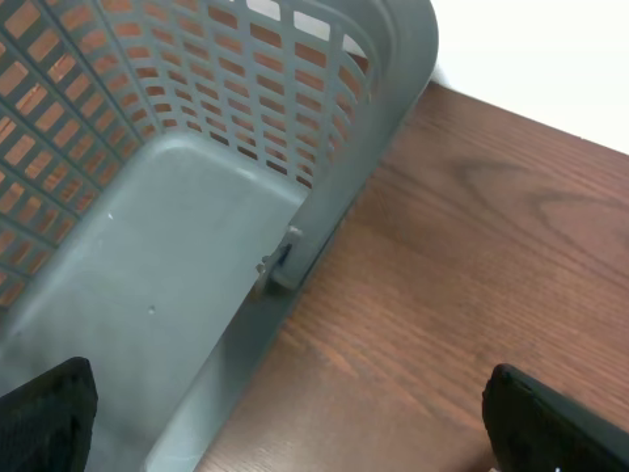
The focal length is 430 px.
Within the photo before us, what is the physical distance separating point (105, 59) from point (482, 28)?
362mm

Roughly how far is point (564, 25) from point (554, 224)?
0.634 ft

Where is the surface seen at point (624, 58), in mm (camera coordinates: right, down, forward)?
(282, -162, 398)

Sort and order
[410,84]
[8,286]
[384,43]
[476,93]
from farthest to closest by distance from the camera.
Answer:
[476,93], [8,286], [384,43], [410,84]

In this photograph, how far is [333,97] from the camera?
0.961 ft

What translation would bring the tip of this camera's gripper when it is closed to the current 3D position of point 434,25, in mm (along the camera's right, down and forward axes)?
(61, -131, 104)

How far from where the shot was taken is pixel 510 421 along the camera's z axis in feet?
0.286

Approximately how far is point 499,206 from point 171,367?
375 millimetres

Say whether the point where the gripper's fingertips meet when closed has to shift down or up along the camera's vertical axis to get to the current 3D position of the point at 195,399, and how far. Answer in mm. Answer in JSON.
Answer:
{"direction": "down", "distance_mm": 23}

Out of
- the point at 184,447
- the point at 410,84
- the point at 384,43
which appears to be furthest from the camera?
the point at 384,43

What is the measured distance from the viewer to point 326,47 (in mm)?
260

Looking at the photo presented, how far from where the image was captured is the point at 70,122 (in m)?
0.360

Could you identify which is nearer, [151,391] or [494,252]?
[151,391]

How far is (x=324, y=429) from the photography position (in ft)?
1.290

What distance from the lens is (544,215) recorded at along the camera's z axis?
46.3 centimetres

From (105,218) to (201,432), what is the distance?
0.348 m

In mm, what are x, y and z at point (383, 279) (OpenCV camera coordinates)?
(70, 45, 441)

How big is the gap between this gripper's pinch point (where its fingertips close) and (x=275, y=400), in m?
0.332

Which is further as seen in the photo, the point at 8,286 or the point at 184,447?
the point at 8,286

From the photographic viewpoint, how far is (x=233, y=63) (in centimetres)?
32.9

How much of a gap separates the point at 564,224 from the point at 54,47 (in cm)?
50.4

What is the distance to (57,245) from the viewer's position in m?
0.406

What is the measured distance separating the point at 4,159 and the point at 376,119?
11.97 inches

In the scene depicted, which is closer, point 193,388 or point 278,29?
point 193,388

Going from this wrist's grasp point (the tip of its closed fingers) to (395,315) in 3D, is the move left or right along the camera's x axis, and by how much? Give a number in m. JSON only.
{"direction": "right", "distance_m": 0.085}

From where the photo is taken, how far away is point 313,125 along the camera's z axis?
1.132ft

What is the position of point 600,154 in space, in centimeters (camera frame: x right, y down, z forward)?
(32.0, -9.2, 48.8)
